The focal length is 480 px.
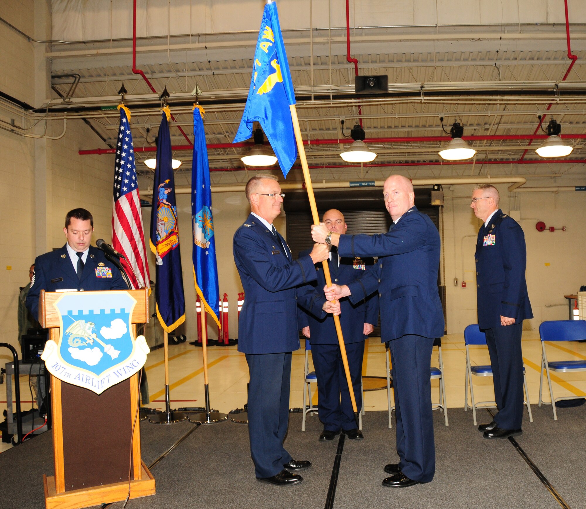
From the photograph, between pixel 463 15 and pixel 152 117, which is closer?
pixel 463 15

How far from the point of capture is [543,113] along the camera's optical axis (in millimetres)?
8492

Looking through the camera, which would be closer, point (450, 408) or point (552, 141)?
point (450, 408)

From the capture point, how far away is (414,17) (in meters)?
7.24

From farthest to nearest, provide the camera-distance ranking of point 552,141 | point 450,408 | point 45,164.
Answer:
1. point 45,164
2. point 552,141
3. point 450,408

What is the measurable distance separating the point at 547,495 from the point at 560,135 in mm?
7802

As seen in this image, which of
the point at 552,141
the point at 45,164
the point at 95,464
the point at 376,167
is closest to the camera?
the point at 95,464

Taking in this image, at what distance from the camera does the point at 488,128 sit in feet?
34.1

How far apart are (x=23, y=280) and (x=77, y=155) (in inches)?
119

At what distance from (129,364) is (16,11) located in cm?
808

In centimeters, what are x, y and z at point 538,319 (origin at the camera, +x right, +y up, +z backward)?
(605, -160, -1188)

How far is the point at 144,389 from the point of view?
529cm

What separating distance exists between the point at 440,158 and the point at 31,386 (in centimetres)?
987

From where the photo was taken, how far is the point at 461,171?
39.6 feet

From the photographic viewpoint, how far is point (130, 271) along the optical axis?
12.5 feet

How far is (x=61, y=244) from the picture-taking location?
9.22 m

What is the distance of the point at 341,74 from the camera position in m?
8.54

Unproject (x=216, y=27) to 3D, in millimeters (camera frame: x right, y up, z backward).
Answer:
(-1173, 3500, -7422)

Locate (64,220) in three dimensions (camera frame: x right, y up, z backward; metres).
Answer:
(-4.53, 0.66, -9.53)

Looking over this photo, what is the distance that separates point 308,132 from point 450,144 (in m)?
3.87

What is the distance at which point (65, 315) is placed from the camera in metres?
2.58

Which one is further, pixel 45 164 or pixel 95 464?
pixel 45 164

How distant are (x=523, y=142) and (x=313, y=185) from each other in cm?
487
